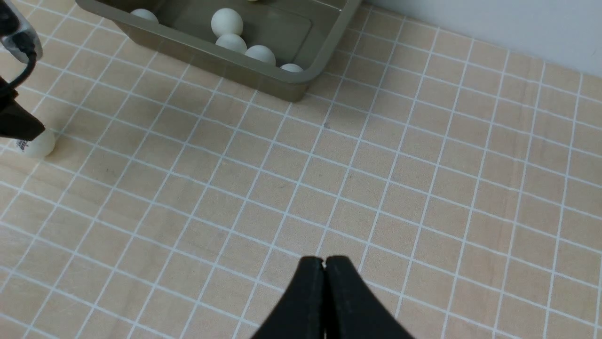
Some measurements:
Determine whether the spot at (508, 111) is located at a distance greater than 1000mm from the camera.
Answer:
no
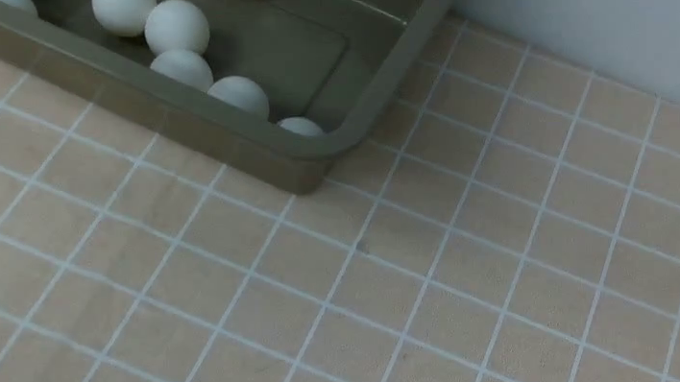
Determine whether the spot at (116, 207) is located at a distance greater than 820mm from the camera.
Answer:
no
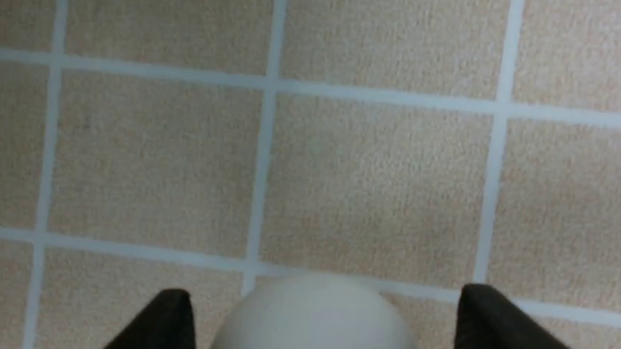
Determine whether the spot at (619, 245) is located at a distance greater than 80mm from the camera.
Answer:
yes
